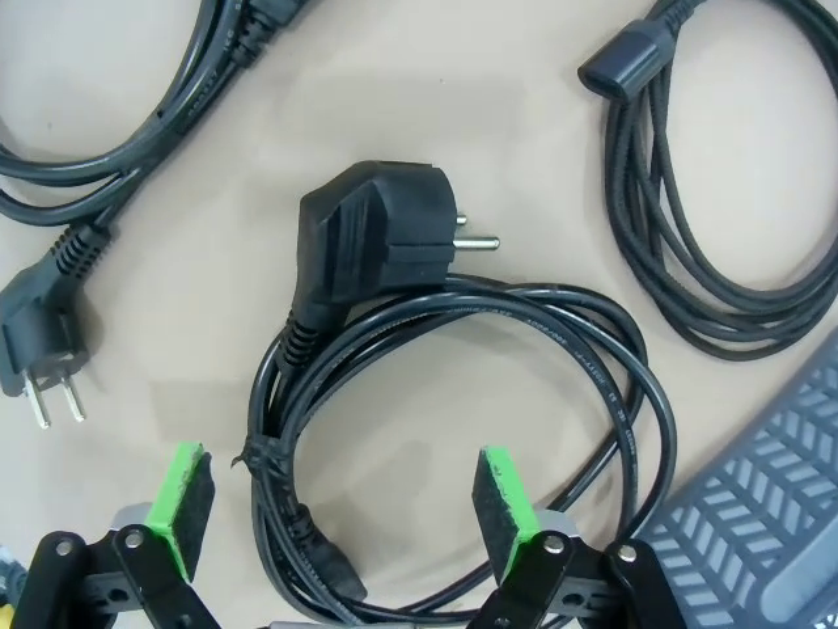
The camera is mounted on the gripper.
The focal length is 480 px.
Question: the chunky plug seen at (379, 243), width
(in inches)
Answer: 1.8in.

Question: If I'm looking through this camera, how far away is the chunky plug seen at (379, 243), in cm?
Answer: 11.8cm.

